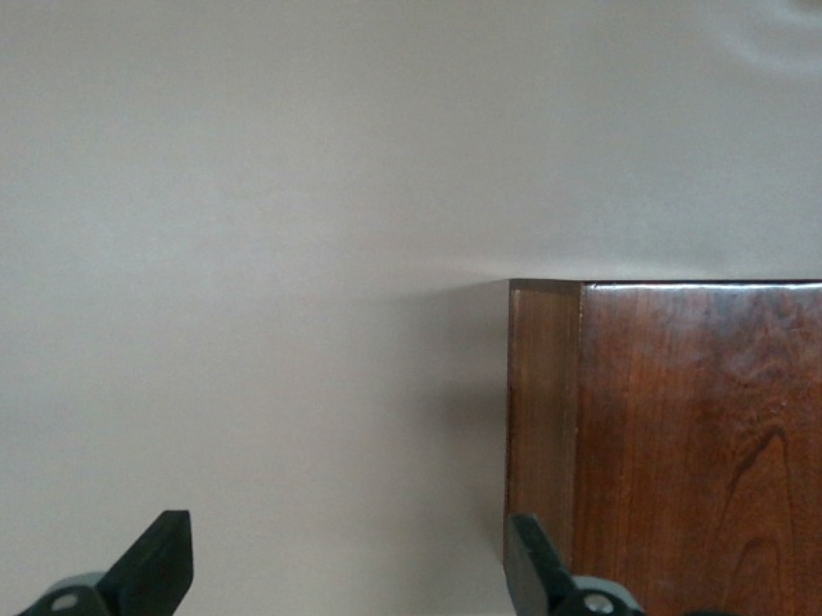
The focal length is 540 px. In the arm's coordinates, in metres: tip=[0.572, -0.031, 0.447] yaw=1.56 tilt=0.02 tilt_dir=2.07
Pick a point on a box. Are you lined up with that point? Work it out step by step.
Box: pixel (684, 444)
Where the gripper would land: (368, 361)
Gap right in the picture ≈ 0.246 m
Gap up in the picture ≈ -0.044 m
Picture right, in the arm's axes = (cos(yaw), sin(yaw)) = (cos(1.56), sin(1.56)) = (0.011, 1.000)
Picture up, in the arm's axes = (-sin(yaw), cos(yaw)) = (-1.000, 0.011)
Move = gap right * picture right + gap up * picture up = 0.246 * (0.011, 1.000) + (-0.044) * (-1.000, 0.011) = (0.047, 0.246) m
Goal = tip + move = (0.572, -0.031) + (0.047, 0.246) = (0.619, 0.215) m
Length of the move = sqrt(0.047^2 + 0.246^2) = 0.250 m
Lined up (within 0.02 m)? 0.250 >= 0.02, so no
